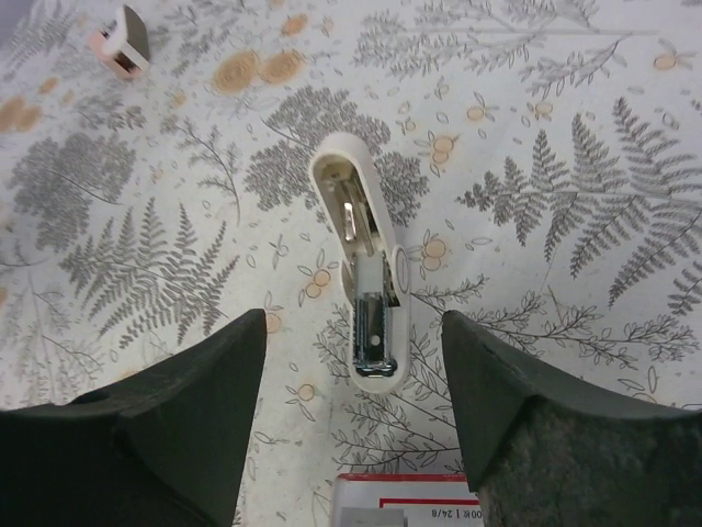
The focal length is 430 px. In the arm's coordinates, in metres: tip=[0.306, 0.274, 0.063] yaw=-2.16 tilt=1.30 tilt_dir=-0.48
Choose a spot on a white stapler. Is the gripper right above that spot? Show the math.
White stapler: at (342, 169)
Where the gripper would land: (389, 348)
Error right in the picture ~ -0.001 m
Error up in the picture ~ 0.059 m
Picture right, in the arm's axes = (cos(yaw), sin(yaw)) = (cos(-2.16), sin(-2.16)) = (-0.556, -0.831)
Picture up, in the arm's axes = (-sin(yaw), cos(yaw)) = (0.831, -0.556)
Move = error right * picture right + error up * picture up = -0.001 * (-0.556, -0.831) + 0.059 * (0.831, -0.556) = (0.050, -0.032) m
New position = tip + move = (0.306, 0.274) + (0.050, -0.032) = (0.356, 0.242) m
Length of the move = sqrt(0.050**2 + (-0.032)**2) = 0.059 m
Lined up (within 0.02 m)? 0.059 >= 0.02, so no
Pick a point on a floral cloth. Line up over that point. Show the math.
Floral cloth: at (530, 129)
Where the gripper would land: (389, 348)
Error right in the picture ~ 0.074 m
Error up in the picture ~ 0.107 m
Picture right, in the arm's axes = (cos(yaw), sin(yaw)) = (cos(-2.16), sin(-2.16)) = (-0.556, -0.831)
Picture up, in the arm's axes = (-sin(yaw), cos(yaw)) = (0.831, -0.556)
Move = error right * picture right + error up * picture up = 0.074 * (-0.556, -0.831) + 0.107 * (0.831, -0.556) = (0.048, -0.121) m
New position = tip + move = (0.306, 0.274) + (0.048, -0.121) = (0.354, 0.153) m
Length of the move = sqrt(0.048**2 + (-0.121)**2) = 0.130 m
Lined up before the move (within 0.02 m)? 0.130 >= 0.02, so no
